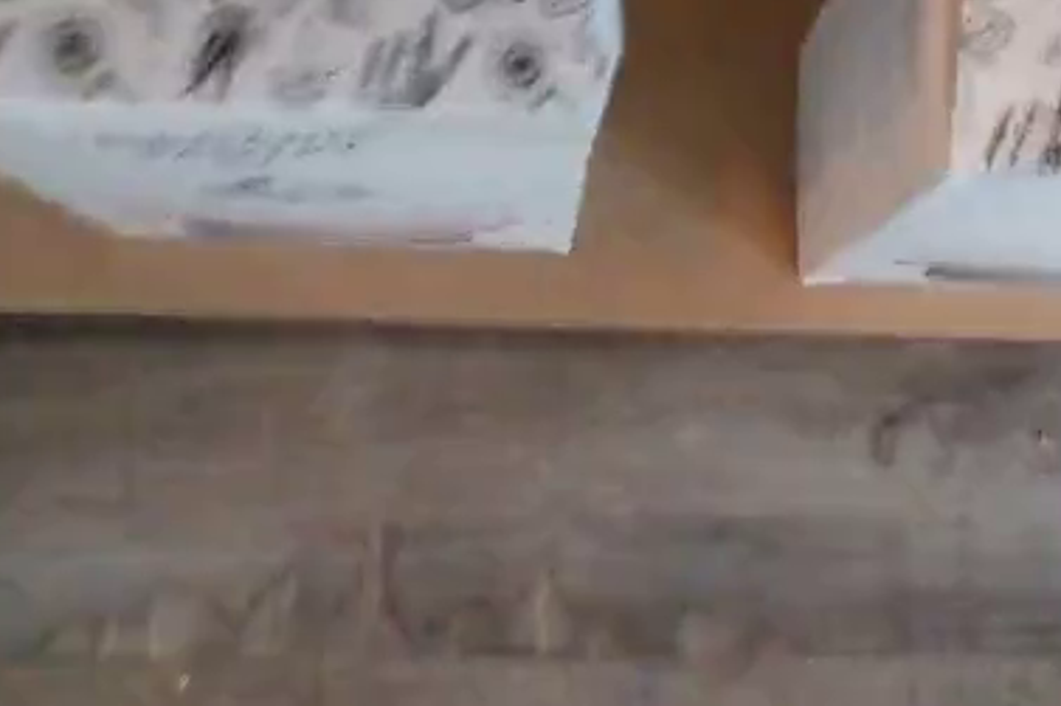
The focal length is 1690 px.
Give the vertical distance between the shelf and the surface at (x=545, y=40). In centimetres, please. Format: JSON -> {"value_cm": 18.3}
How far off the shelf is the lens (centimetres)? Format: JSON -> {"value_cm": 44.6}
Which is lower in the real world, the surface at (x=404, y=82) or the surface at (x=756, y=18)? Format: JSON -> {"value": "surface at (x=756, y=18)"}
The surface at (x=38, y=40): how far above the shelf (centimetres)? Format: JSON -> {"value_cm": 18.1}
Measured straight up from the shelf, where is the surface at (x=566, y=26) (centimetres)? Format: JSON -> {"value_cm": 18.3}
